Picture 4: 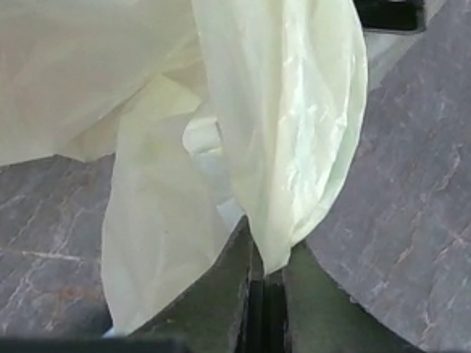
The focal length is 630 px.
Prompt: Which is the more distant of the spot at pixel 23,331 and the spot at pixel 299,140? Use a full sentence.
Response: Of the two, the spot at pixel 23,331 and the spot at pixel 299,140, the farther is the spot at pixel 23,331.

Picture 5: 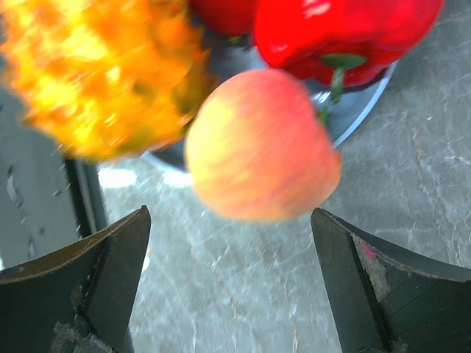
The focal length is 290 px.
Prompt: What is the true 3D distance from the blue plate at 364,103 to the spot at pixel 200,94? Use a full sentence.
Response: The 3D distance between the blue plate at 364,103 and the spot at pixel 200,94 comes to 9.0cm.

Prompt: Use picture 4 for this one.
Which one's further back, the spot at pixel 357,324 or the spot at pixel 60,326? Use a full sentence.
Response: When the spot at pixel 357,324 and the spot at pixel 60,326 are compared by camera distance, the farther is the spot at pixel 60,326.

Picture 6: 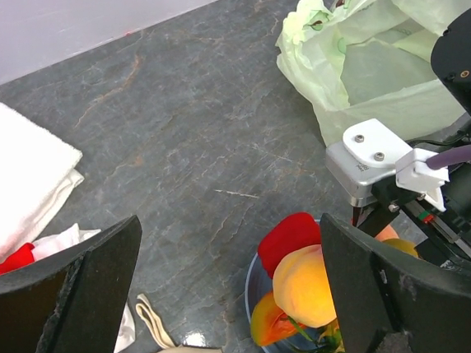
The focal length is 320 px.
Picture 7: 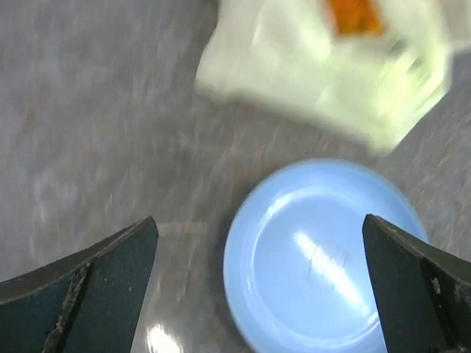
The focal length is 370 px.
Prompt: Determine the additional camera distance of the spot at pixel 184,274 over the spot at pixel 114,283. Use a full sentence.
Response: How much farther the spot at pixel 184,274 is than the spot at pixel 114,283 from the camera: 23.1cm.

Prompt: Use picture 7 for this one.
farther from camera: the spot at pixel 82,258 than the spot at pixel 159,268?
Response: No

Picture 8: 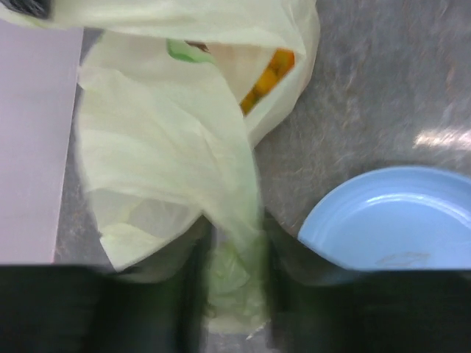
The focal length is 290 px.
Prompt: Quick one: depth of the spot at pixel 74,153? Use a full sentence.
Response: From where the picture was taken, the spot at pixel 74,153 is about 48.4cm away.

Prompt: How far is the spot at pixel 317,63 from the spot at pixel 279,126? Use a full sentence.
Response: The vector from the spot at pixel 317,63 to the spot at pixel 279,126 has a length of 7.9cm.

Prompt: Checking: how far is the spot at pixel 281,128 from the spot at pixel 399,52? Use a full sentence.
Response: The spot at pixel 281,128 and the spot at pixel 399,52 sit about 13.7cm from each other.

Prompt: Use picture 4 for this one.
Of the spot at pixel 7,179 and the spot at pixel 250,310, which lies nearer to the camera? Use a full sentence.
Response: Comparing the spot at pixel 7,179 with the spot at pixel 250,310, the nearer to the camera is the spot at pixel 250,310.

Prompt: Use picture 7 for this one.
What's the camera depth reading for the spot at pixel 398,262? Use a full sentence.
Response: By my estimate, the spot at pixel 398,262 is 10.9cm from the camera.

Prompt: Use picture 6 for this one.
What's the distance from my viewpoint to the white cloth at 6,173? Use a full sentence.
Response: In camera coordinates, the white cloth at 6,173 has a depth of 45.2cm.

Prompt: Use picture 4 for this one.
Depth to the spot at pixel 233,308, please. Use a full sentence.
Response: From where the picture was taken, the spot at pixel 233,308 is about 9.2cm away.

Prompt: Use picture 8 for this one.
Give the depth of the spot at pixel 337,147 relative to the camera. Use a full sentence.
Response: The spot at pixel 337,147 has a depth from the camera of 29.9cm.

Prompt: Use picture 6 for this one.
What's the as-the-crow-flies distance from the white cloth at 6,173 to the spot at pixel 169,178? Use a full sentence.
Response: A string stretched from the white cloth at 6,173 to the spot at pixel 169,178 would measure 23.0cm.

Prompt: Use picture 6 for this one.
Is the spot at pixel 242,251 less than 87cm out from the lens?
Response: Yes

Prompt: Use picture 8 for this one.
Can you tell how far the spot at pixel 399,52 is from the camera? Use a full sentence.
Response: Looking through the camera, the spot at pixel 399,52 is about 27.9cm away.

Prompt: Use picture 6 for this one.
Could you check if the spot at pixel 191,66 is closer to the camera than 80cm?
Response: Yes

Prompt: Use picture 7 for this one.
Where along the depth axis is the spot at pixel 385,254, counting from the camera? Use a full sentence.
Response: The photo places the spot at pixel 385,254 at a depth of 12.1cm.

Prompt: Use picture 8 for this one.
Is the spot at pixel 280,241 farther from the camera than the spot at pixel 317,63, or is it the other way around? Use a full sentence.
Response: For the spot at pixel 280,241 versus the spot at pixel 317,63, the deeper object is the spot at pixel 317,63.

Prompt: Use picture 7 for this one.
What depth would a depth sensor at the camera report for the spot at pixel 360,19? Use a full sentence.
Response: Measured from the camera, the spot at pixel 360,19 is 18.0cm away.

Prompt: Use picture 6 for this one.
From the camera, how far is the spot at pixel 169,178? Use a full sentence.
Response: The distance between the lens and the spot at pixel 169,178 is 50.4cm.

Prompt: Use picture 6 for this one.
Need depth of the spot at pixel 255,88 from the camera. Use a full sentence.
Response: The spot at pixel 255,88 has a depth from the camera of 57.2cm.

